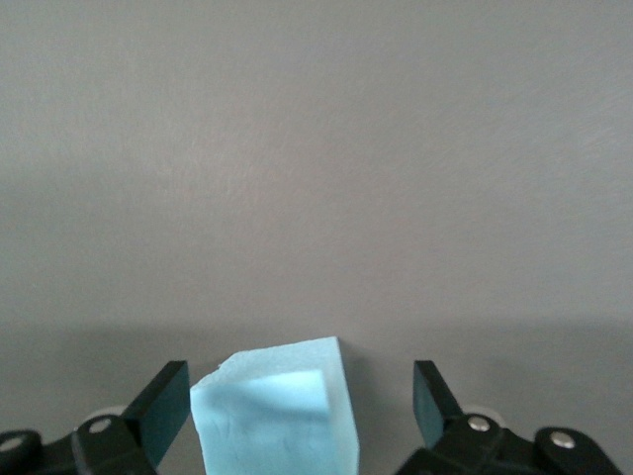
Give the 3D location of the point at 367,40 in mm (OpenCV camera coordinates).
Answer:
(26, -106, 203)

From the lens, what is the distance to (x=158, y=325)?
8.41 inches

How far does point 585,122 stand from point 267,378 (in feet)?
0.646

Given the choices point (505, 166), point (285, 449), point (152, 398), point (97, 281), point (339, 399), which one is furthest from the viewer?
point (97, 281)

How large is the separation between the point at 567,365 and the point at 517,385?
26 millimetres

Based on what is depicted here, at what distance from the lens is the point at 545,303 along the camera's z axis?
0.193m

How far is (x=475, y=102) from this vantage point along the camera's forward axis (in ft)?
0.648

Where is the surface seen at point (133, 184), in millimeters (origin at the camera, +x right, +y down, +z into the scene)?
(-105, -31, 216)

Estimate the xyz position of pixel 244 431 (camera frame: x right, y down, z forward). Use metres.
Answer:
(-0.030, 0.077, 0.153)

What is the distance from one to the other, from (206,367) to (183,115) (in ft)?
0.462

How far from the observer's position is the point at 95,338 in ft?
0.714

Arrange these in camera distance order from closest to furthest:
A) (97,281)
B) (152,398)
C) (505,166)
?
1. (152,398)
2. (505,166)
3. (97,281)

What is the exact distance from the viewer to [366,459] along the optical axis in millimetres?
202

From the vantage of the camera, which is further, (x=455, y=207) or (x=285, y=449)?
(x=455, y=207)

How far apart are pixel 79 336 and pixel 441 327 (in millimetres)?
203

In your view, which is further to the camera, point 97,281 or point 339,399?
point 97,281

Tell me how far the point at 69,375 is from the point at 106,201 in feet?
0.338

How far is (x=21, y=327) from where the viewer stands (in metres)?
0.223

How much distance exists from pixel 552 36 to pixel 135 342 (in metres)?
0.276

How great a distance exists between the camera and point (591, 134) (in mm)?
191

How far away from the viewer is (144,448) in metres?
0.115

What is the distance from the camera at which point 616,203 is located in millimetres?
190

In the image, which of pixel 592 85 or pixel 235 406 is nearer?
pixel 235 406
